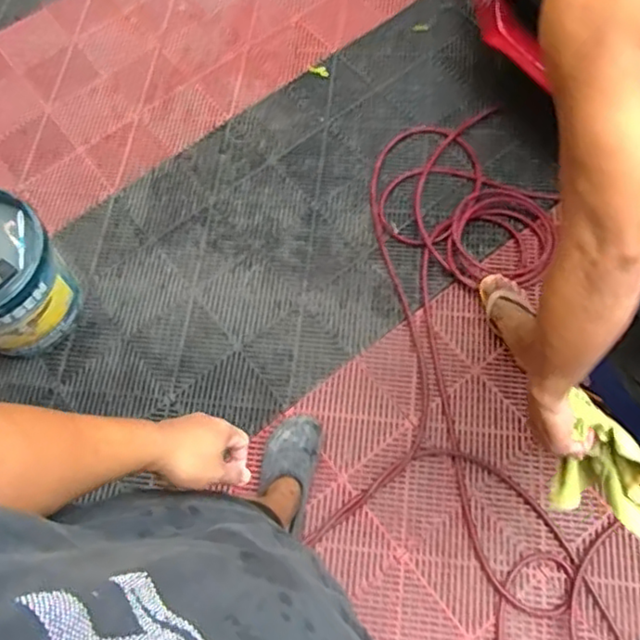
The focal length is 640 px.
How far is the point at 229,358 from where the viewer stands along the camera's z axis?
1.552 metres

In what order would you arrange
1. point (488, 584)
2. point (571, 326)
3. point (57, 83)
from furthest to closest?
1. point (57, 83)
2. point (488, 584)
3. point (571, 326)

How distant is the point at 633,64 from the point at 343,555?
1.088 metres

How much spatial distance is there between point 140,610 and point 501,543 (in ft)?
3.883

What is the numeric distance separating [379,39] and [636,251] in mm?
1546

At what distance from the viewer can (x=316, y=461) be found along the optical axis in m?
1.392

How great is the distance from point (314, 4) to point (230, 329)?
46.35 inches

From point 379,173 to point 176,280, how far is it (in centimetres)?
61.4

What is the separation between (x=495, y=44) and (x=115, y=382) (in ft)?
4.266

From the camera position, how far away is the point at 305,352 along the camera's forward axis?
154.4 cm

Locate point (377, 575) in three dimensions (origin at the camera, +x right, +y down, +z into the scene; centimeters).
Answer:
(11.9, 52.8, 133.6)

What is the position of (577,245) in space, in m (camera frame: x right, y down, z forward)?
(0.264, -0.077, 0.658)

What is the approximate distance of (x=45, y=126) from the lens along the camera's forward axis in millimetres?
1900

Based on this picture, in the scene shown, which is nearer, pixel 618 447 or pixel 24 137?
pixel 618 447

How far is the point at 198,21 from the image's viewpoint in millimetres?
2064

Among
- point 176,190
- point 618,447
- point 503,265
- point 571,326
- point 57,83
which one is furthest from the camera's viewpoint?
point 57,83

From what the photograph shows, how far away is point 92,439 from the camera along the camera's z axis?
524mm

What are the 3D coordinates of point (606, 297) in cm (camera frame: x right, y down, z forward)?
(29.6, -2.4, 66.7)

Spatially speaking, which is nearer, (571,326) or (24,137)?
(571,326)

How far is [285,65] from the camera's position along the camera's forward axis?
1.945 m

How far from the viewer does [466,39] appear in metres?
1.910

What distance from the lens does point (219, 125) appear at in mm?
1860

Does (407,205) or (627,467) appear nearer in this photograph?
(627,467)
